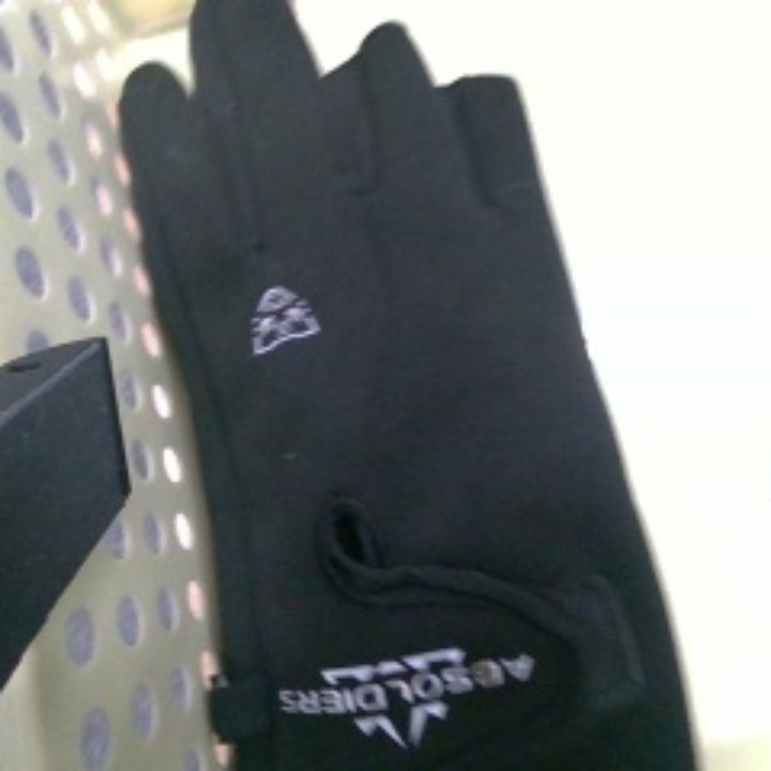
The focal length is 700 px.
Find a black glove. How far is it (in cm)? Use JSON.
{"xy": [448, 637], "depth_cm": 13.1}
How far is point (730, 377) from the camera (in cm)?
17.0
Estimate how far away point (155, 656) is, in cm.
12.3
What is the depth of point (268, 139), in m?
0.161
